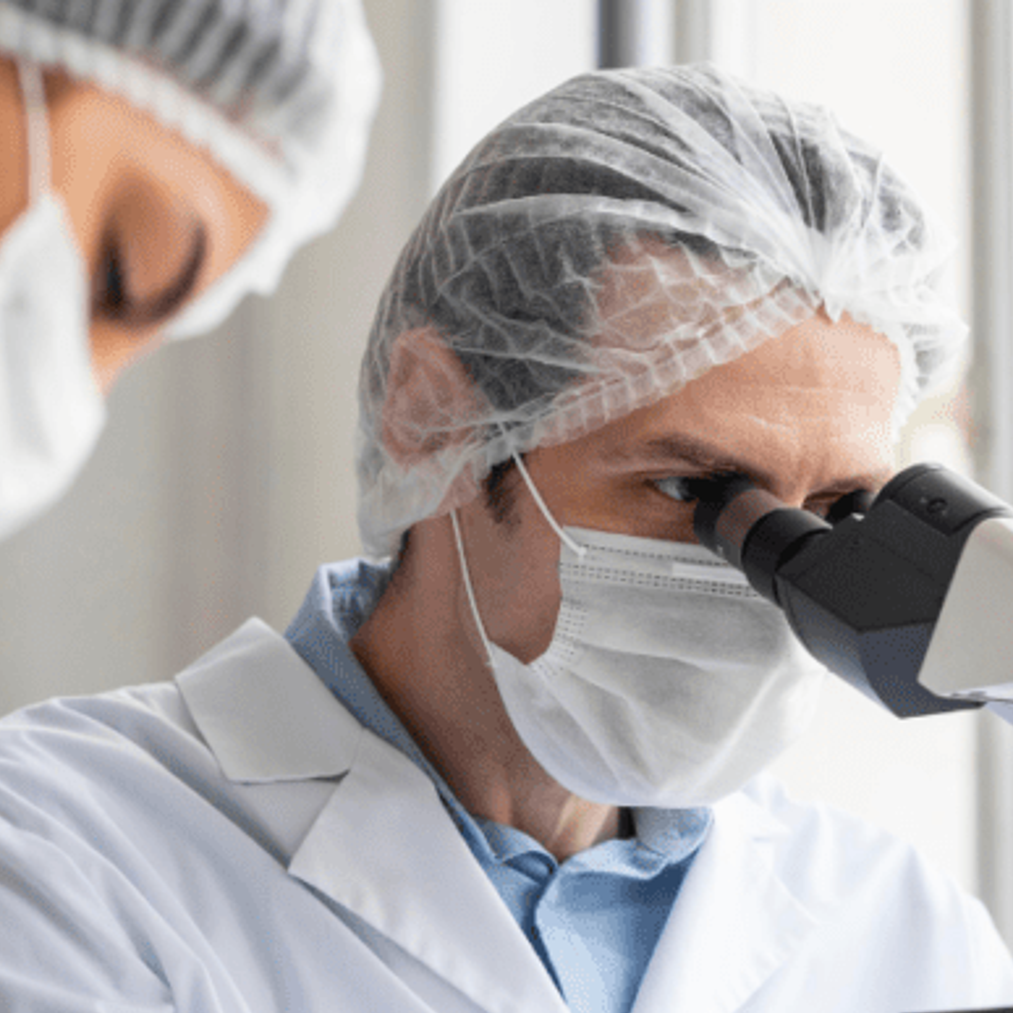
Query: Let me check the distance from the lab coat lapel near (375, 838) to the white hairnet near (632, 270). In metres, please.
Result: 0.25 m
